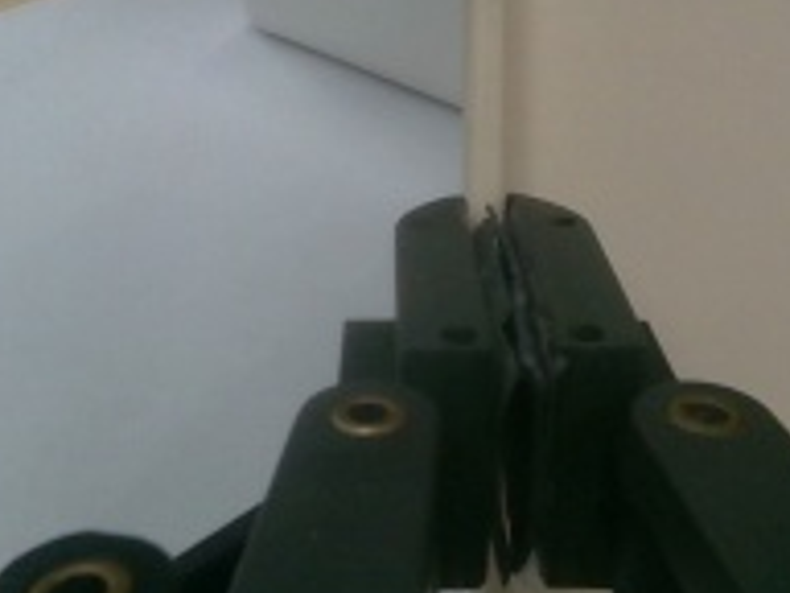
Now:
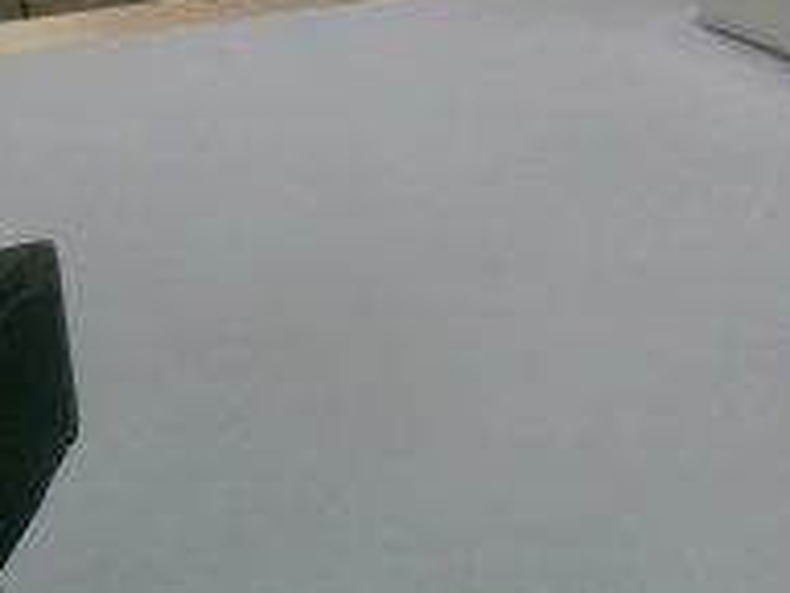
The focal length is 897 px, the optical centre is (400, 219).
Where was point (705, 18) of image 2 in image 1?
[257, 25]
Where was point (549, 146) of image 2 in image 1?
[5, 289]
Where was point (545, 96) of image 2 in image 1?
[22, 197]
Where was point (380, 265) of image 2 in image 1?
out of view
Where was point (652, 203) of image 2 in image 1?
[124, 362]
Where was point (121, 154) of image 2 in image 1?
out of view
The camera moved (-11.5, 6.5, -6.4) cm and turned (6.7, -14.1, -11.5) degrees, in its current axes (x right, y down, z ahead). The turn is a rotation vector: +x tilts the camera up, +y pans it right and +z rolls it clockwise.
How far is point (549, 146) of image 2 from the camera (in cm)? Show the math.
In image 1: (5, 289)
Lens distortion: small
Corrected for the turn = (5, 289) rotated by (-6.7, 14.1, 11.5) degrees = (228, 332)
Parallax in x = 228 - 549 = -321 px
Pixels from centre = 228 - 400 = -172 px
Depth = (focal length * move right - pixels from centre * move ahead) / parallax = (897 * (-11.5) - (-172) * (-6.4)) / (-321) = (-10315.5 - 1100.8) / (-321) = -11416.3 / (-321) = 35.6 cm
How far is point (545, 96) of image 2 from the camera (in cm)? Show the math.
In image 1: (22, 197)
Lens distortion: small
Corrected for the turn = (22, 197) rotated by (-6.7, 14.1, 11.5) degrees = (262, 251)
Parallax in x = 262 - 545 = -283 px
Pixels from centre = 262 - 400 = -138 px
Depth = (focal length * move right - pixels from centre * move ahead) / parallax = (897 * (-11.5) - (-138) * (-6.4)) / (-283) = (-10315.5 - 883.2) / (-283) = -11198.7 / (-283) = 39.6 cm
